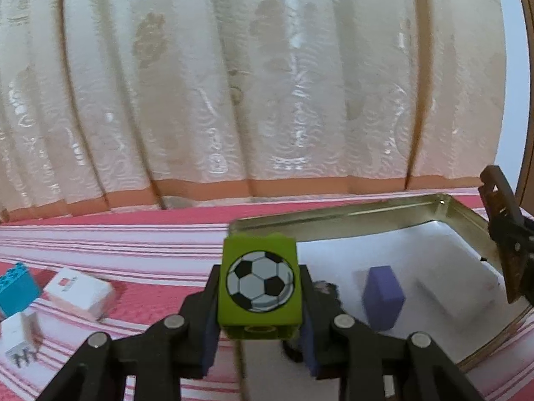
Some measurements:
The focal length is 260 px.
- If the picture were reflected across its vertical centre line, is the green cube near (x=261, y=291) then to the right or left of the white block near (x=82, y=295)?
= left
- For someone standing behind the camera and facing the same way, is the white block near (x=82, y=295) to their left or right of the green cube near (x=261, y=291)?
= left
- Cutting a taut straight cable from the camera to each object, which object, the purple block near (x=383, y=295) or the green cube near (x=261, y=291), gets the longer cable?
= the purple block
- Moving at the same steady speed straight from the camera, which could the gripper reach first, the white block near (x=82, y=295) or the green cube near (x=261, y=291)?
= the green cube
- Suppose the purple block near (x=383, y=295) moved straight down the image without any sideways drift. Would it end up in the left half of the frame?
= no
